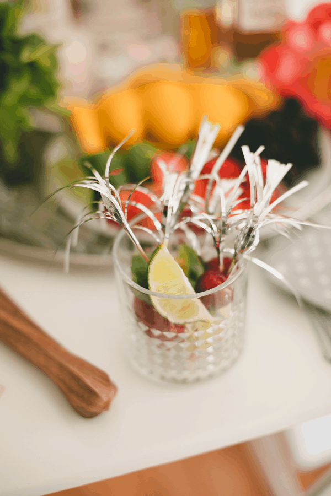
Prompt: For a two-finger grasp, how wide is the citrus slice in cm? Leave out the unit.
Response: 2.5

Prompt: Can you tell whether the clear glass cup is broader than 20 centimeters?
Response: No

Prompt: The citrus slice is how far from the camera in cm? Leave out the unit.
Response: 30.2

